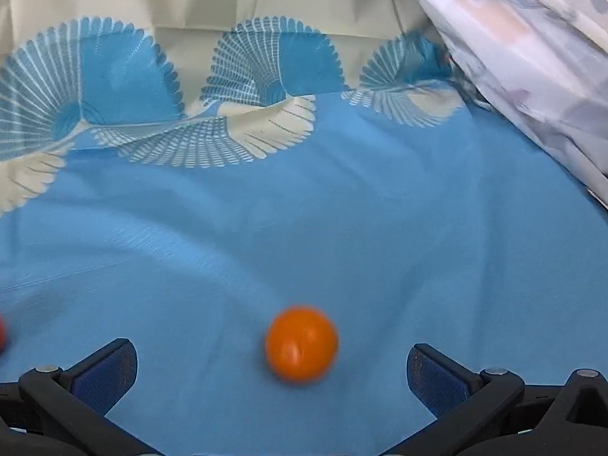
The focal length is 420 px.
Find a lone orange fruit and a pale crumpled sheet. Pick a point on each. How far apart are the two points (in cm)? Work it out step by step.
Lone orange fruit: pixel (300, 344), depth ≈ 18.8 cm
Pale crumpled sheet: pixel (555, 86), depth ≈ 43.9 cm
Gap in the image plane ≈ 45.5 cm
Depth gap = 43.9 − 18.8 = 25.1 cm
Distance = √(gap in the image plane² + depth gap²) = √(45.5² + 25.1²) = 52.0 cm
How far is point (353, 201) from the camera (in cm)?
34.3
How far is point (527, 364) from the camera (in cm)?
19.8
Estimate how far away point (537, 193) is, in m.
0.37
